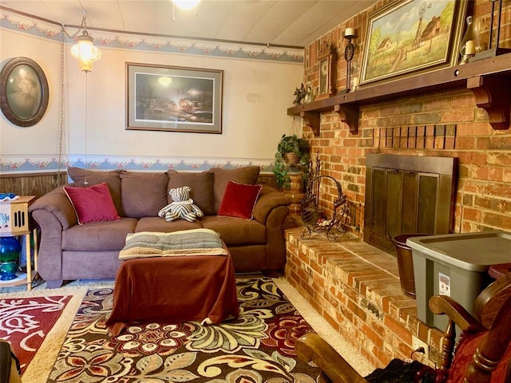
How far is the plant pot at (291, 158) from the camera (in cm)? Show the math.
Edge pixels: (283, 159), (299, 159)
Real span ≈ 18.9 cm
Apparent span = 299 - 283 = 16 px
Focal length ≈ 390 px
Distance = focal length * real span / apparent span = 390 * 18.9 / 16 = 460.7 cm
